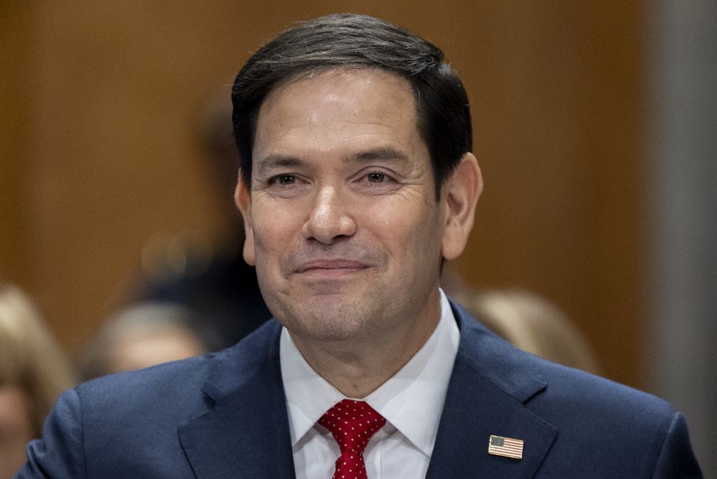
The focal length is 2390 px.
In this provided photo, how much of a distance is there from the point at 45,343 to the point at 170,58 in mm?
5010

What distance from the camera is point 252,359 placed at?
609cm

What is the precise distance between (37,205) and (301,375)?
20.5 ft

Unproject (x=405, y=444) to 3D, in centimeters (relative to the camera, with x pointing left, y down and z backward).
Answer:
(-11, 50, -579)

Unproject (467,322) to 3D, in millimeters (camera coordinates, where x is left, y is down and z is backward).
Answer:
(-284, 217, -6250)

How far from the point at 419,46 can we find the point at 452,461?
104 centimetres

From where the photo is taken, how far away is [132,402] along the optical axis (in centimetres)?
578

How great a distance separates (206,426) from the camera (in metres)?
5.70

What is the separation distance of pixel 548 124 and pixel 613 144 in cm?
41

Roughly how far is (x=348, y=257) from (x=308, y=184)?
249 mm

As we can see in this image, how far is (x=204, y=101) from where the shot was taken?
12102 mm

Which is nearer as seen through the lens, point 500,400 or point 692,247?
point 500,400

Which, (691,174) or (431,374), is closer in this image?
(431,374)

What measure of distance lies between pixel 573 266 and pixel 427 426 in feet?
25.1

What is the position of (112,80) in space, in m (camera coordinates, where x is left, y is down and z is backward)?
(1.26, -0.82, -12.23)

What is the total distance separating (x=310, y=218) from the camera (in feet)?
17.8

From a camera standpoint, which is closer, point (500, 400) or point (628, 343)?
point (500, 400)

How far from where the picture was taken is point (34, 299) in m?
11.9

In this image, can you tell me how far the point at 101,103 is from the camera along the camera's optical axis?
12.2 metres

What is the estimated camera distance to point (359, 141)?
5477 mm

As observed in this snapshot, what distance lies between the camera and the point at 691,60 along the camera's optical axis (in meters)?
13.2
